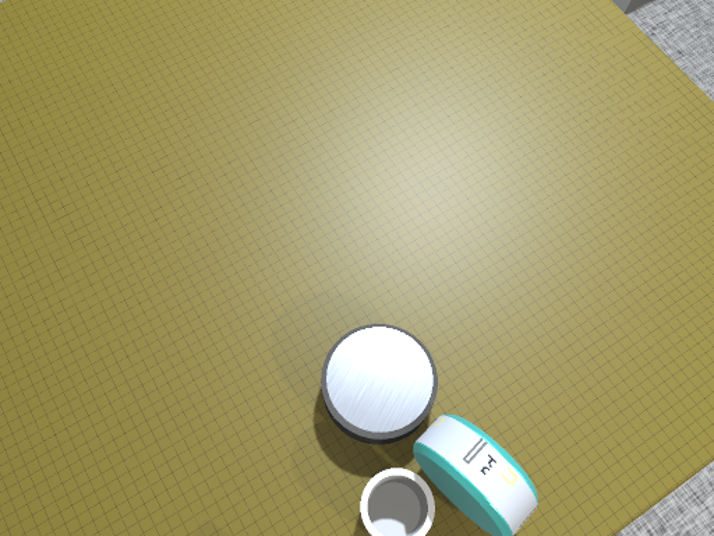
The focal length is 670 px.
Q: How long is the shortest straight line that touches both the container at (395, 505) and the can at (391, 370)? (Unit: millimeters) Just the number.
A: 21
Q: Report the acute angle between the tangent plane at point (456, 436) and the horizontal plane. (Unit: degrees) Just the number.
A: 37
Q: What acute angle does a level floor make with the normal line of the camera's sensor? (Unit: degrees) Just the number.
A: 67
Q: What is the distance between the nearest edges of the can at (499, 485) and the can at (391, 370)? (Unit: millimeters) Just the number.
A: 8
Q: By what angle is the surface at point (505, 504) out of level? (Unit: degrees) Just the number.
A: 33
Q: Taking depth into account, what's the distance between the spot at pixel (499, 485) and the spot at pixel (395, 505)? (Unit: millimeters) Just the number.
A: 97
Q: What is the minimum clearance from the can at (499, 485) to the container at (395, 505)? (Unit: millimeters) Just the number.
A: 8
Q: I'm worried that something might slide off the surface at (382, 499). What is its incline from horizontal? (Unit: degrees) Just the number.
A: 1
